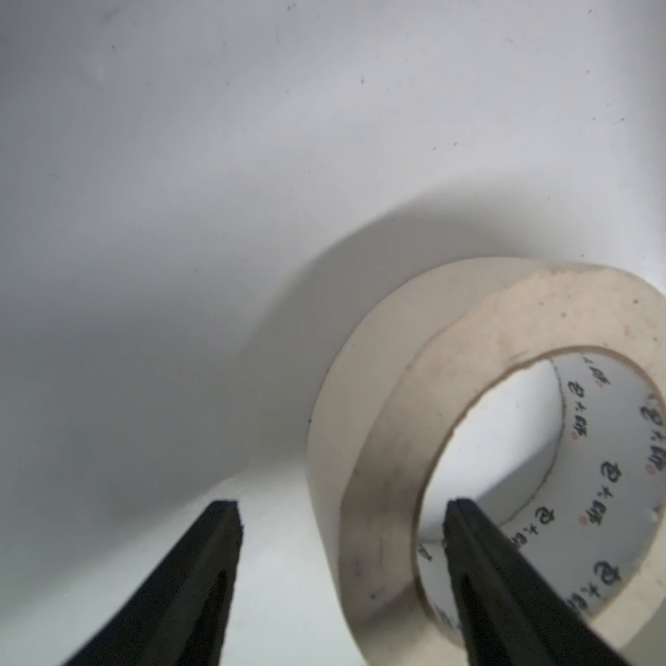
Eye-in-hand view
**Question:** How far apart are the jaw tips and the roll? Measure in mm.
**Answer:** 61 mm

